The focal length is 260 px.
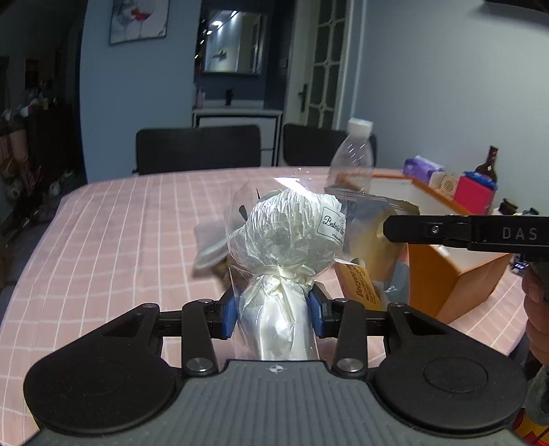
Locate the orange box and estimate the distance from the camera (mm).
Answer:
[443, 274], 244 mm

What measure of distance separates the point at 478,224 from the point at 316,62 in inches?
83.05

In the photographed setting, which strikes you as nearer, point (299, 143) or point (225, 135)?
point (225, 135)

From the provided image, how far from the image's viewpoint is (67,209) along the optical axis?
0.477 m

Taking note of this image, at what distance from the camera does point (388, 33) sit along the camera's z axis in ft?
3.021

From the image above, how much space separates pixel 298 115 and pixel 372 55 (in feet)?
3.460

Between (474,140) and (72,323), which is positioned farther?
(474,140)

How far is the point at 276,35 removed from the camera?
6.521ft

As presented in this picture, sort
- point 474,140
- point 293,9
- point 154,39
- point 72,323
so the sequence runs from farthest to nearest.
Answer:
point 293,9 → point 154,39 → point 474,140 → point 72,323

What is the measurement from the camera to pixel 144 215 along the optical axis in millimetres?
487

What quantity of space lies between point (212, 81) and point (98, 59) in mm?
1180

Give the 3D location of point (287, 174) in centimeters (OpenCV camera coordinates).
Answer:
(3.5, -16.8, 76.6)

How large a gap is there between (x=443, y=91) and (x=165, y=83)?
5.828 ft

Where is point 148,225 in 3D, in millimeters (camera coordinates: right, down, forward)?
(-246, -9, 456)

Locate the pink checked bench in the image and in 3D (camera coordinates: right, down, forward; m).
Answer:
(120, 233), at (-0.292, 0.008, 0.421)

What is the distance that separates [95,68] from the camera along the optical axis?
4.113ft

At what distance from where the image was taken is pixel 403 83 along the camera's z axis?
3.135 ft

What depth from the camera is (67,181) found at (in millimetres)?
2369

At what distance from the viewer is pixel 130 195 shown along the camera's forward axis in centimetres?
56.1
